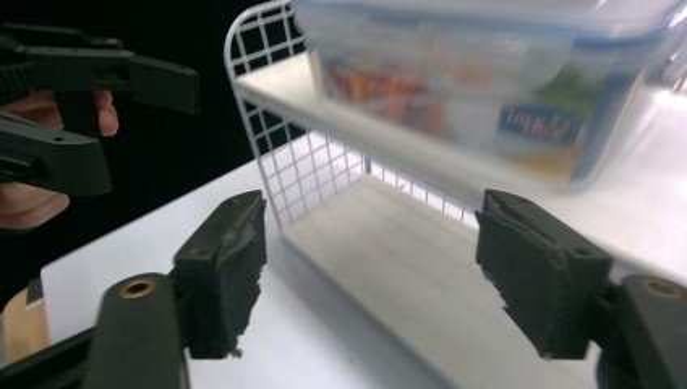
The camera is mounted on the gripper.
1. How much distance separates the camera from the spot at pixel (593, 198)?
14.6 centimeters
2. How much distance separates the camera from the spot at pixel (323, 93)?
24.2 centimeters
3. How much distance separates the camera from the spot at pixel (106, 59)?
18.6 centimeters
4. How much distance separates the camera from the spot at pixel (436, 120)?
17.6 centimeters
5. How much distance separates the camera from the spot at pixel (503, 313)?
30.9 centimeters
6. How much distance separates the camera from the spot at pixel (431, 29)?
15.0 centimeters
